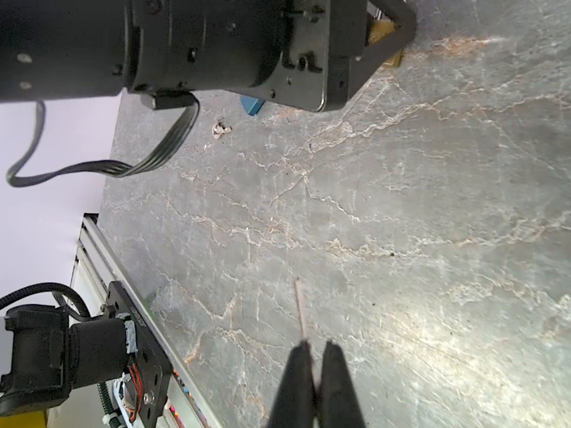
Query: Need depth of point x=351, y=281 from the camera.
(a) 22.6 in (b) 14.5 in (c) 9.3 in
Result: c
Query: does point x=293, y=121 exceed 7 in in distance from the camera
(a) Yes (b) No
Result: a
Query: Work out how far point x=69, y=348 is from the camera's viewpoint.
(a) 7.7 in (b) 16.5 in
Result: b
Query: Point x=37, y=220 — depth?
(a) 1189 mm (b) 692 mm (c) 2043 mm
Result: b
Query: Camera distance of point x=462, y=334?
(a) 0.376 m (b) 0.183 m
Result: b
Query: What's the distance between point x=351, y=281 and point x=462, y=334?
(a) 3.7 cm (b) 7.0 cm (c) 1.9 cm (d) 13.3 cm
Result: b
